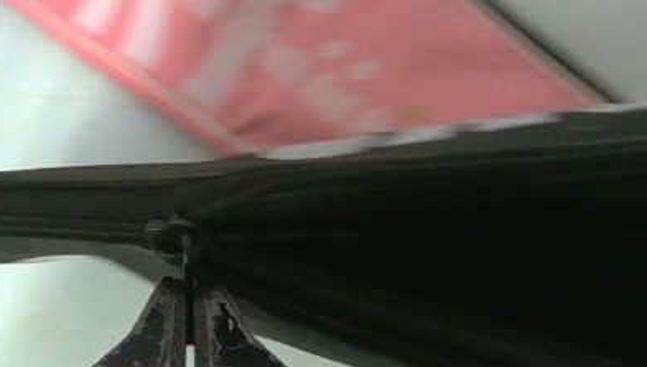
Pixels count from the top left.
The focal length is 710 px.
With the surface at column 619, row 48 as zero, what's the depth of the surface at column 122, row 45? 8.4 centimetres
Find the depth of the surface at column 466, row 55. 34.5 centimetres
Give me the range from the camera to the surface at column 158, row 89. 41.6 centimetres
